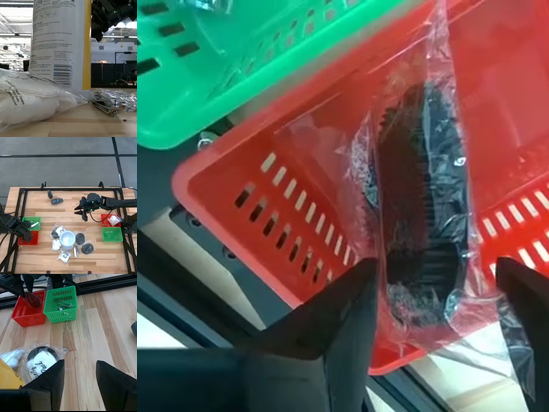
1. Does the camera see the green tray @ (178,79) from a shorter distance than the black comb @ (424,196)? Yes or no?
no
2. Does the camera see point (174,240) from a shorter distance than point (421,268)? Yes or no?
no
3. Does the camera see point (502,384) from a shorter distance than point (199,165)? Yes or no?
no
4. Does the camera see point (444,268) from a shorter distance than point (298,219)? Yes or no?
yes
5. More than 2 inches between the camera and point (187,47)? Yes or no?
yes
